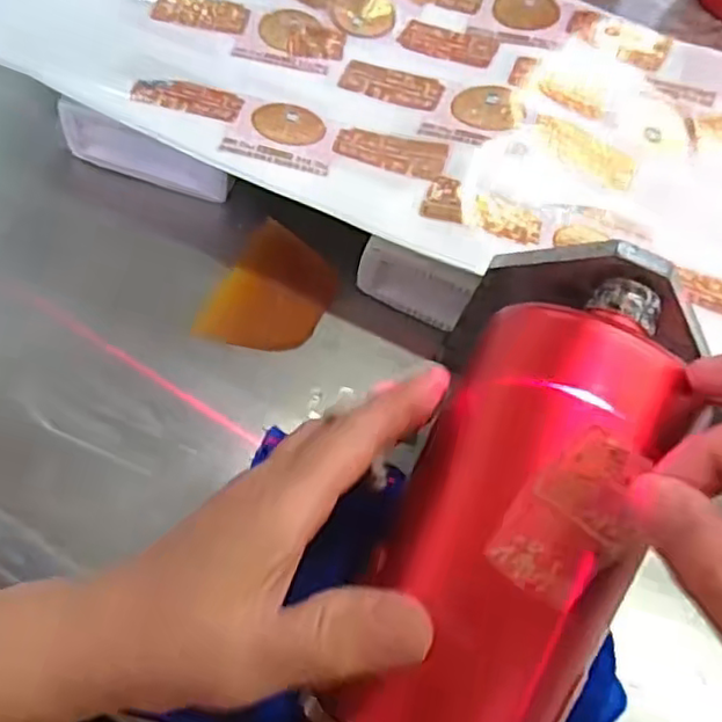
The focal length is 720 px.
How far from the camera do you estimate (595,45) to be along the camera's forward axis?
1.454 ft

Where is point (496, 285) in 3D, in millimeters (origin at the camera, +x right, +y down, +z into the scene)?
(59, -35, 332)

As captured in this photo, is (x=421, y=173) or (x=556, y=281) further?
(x=421, y=173)

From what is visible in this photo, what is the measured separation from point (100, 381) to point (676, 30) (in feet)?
1.495

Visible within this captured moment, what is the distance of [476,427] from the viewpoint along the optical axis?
0.881ft

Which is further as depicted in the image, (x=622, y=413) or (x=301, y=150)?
(x=301, y=150)

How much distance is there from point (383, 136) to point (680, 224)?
0.551ft

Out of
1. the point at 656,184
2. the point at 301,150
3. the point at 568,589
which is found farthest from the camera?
the point at 656,184

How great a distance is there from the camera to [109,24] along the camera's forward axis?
40.7cm

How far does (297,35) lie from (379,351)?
20.8 cm

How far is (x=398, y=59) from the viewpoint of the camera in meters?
0.434

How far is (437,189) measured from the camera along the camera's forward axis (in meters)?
0.378

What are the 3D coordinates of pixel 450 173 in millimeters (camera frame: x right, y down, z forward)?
(46, -102, 387)

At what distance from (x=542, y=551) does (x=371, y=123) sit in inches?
10.24

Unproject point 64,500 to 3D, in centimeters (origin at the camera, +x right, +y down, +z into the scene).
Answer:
(-14.3, 6.6, 33.5)

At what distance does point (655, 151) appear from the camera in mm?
421

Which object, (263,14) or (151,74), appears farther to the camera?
(263,14)

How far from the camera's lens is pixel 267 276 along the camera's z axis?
410 mm

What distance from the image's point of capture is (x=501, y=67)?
428mm

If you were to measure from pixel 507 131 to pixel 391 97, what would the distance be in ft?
0.229

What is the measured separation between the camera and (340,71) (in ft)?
1.392

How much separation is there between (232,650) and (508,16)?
16.13 inches

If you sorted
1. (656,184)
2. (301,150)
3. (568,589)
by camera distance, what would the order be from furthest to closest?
(656,184) → (301,150) → (568,589)
